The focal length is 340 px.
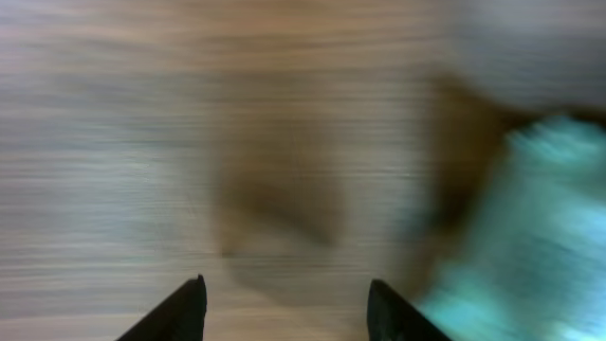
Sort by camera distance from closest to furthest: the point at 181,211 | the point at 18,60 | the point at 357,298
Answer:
the point at 18,60 < the point at 181,211 < the point at 357,298

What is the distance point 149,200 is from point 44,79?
0.037 metres

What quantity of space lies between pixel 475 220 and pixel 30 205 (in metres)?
0.125

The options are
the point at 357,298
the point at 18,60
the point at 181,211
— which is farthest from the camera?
the point at 357,298

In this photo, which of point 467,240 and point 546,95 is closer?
point 546,95

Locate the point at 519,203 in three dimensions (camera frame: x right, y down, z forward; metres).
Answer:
(0.057, 0.009, 0.093)

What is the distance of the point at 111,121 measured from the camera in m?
0.078

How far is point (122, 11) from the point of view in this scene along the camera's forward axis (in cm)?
6.6

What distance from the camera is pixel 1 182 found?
3.28 inches

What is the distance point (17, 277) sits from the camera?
102 millimetres

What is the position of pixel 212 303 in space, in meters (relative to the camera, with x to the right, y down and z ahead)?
(-0.031, 0.045, 0.115)

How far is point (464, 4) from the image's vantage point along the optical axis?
72 millimetres

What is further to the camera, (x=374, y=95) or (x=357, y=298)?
(x=357, y=298)

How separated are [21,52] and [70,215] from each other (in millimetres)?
44

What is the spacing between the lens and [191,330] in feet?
0.265

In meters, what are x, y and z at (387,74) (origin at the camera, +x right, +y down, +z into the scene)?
(0.019, -0.022, 0.078)

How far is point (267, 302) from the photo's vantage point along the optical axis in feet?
0.384

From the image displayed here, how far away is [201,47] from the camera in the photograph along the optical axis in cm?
7.1

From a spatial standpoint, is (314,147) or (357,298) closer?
(314,147)

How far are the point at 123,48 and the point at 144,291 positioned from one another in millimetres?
78

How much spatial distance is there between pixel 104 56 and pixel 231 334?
0.102 m

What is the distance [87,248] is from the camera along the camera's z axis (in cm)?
9.7

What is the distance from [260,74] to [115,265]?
74mm
